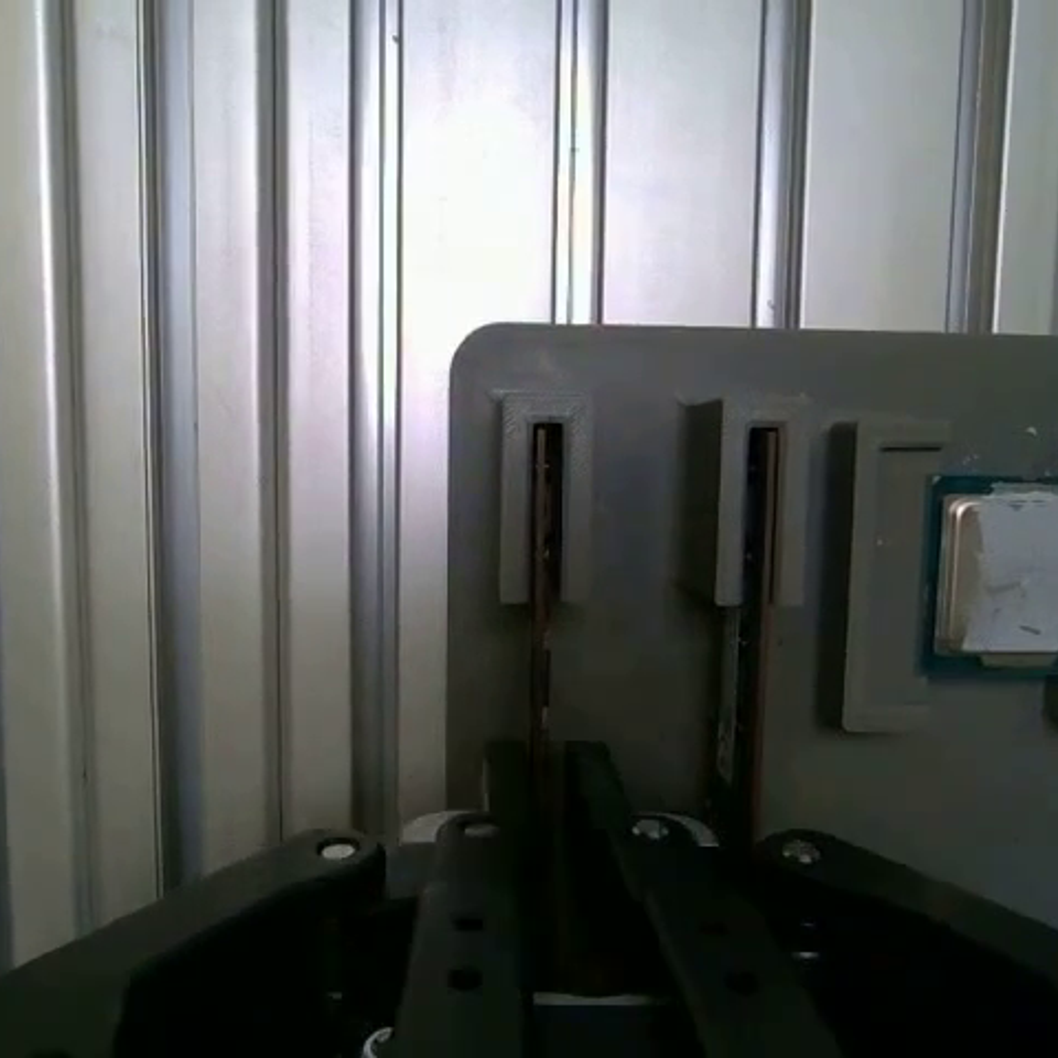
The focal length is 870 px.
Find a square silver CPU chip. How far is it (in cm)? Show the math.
Position in the image: (1023, 574)
Opposite edges: (1019, 664), (1030, 484)
Apparent span = √((1030 − 1019)² + (664 − 484)²) = 180 px
Actual span ≈ 3.3 cm
Depth = focal length × actual span / apparent span = 870 × 3.3 / 180 = 15.9 cm
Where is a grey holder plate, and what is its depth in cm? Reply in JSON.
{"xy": [640, 417], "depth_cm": 16.1}
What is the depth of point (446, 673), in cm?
16.8
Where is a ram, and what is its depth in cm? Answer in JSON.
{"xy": [543, 560], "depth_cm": 15.3}
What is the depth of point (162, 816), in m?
0.176
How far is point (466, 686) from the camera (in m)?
0.166
